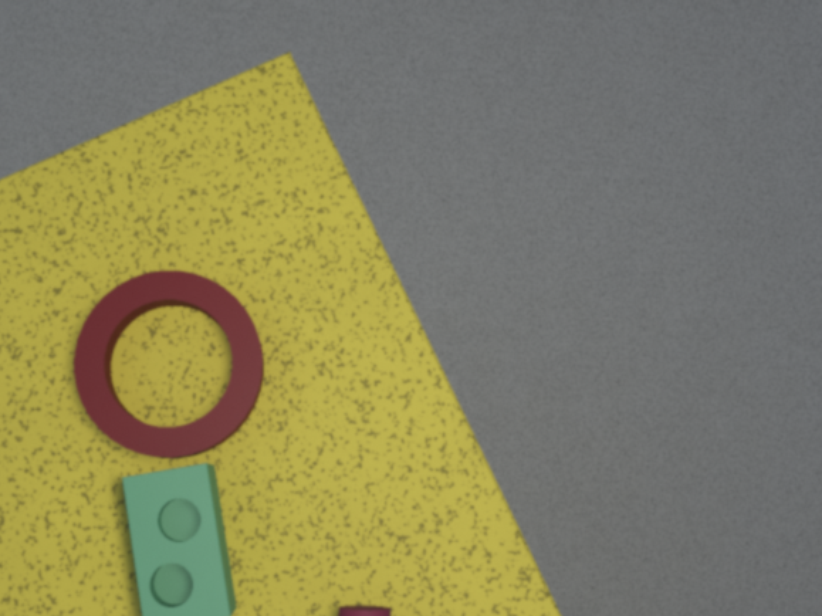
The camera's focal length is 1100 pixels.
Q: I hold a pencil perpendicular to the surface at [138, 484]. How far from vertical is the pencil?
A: 0 degrees.
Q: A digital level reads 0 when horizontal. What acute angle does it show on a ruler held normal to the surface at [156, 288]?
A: 90 degrees.
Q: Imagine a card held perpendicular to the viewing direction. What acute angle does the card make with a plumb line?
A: 79 degrees.
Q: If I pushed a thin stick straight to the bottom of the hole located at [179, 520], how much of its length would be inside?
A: 1.4 centimetres.
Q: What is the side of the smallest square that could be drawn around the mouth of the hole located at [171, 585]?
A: 2.4 centimetres.
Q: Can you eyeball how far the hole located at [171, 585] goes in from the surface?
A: 1.7 centimetres.
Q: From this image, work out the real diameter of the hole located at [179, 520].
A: 2.4 centimetres.
